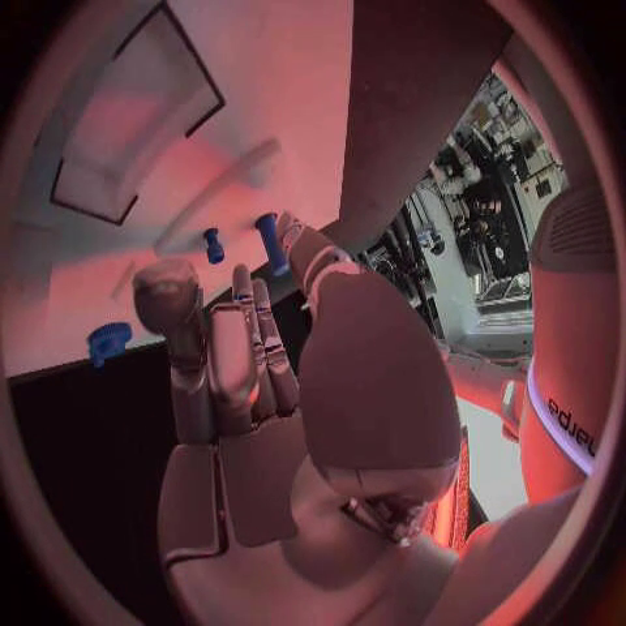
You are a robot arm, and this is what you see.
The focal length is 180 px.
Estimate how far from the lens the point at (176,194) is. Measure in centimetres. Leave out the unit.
7
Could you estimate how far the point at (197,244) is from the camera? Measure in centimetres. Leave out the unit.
12
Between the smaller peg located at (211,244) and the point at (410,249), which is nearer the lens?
smaller peg located at (211,244)
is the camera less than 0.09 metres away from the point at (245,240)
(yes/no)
No
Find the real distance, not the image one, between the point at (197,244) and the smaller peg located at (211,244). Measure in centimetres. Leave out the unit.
2
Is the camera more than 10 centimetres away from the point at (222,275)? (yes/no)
Yes
